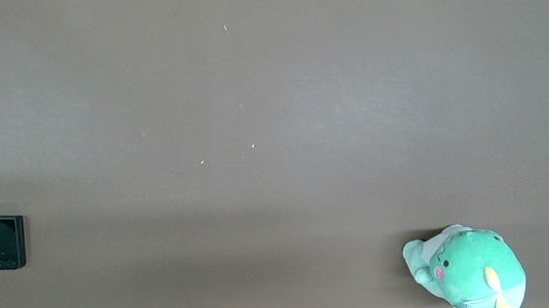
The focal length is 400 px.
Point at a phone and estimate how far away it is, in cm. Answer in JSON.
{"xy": [0, 242], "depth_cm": 60.4}
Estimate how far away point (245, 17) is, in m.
0.583
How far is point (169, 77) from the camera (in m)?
0.592
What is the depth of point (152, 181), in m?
0.610
